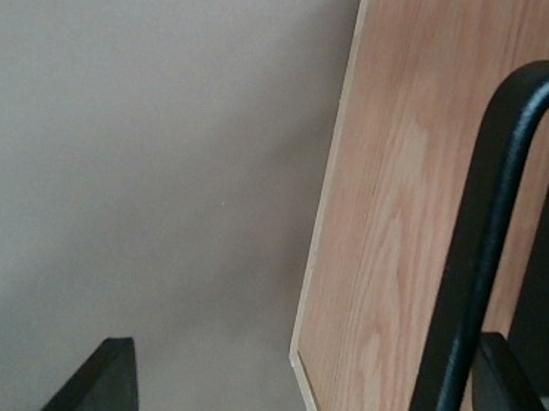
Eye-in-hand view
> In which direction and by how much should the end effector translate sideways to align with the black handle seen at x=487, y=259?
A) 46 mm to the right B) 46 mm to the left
A
